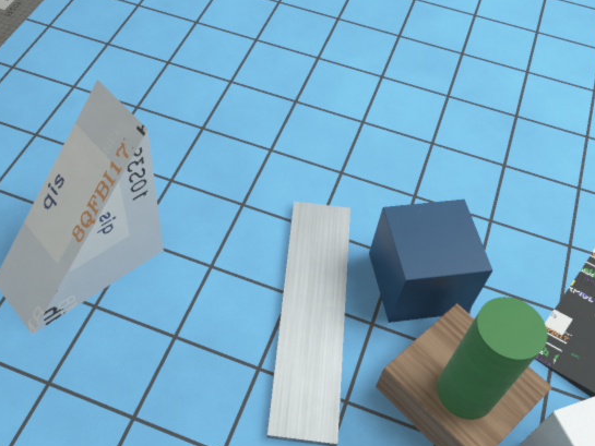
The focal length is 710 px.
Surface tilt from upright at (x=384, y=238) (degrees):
0°
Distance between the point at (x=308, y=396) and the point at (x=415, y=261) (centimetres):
9 centimeters
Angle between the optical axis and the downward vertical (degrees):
36°
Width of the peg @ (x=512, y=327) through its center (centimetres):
3 centimeters
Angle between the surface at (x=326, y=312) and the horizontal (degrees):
0°
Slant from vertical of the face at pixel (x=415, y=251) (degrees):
90°
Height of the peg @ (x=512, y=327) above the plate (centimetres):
7 centimeters
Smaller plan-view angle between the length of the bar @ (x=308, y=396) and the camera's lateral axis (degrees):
85°
